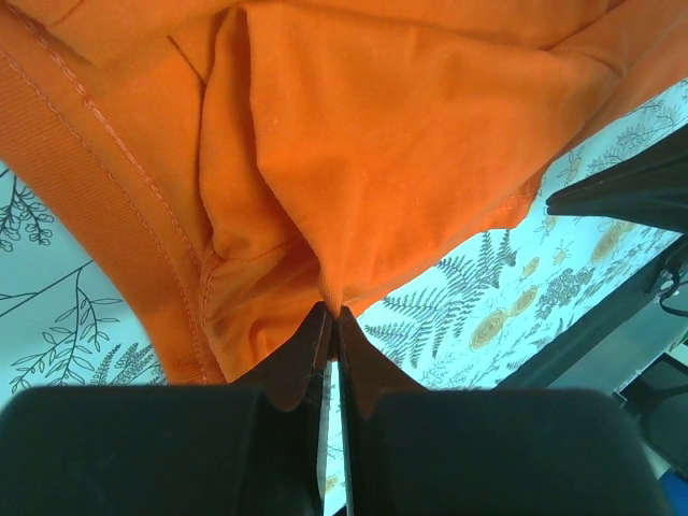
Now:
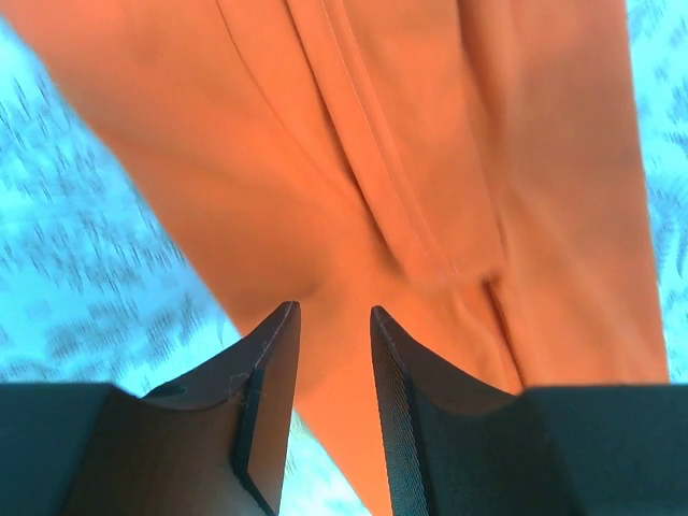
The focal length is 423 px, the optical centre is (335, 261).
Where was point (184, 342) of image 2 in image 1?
out of view
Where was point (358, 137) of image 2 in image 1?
out of view
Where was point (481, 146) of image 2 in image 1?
out of view
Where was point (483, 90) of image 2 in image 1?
out of view
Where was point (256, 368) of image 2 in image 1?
on the gripper
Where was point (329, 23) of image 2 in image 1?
out of view
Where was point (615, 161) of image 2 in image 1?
out of view
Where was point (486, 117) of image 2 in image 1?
out of view
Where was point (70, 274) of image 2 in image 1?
out of view
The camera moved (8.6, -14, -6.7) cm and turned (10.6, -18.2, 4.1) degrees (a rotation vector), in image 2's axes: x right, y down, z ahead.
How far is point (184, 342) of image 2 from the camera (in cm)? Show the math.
In image 1: out of view, so can't triangulate
Estimated depth ≈ 17.7 cm
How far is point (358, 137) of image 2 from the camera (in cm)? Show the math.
In image 1: out of view, so can't triangulate
Estimated depth ≈ 15.3 cm
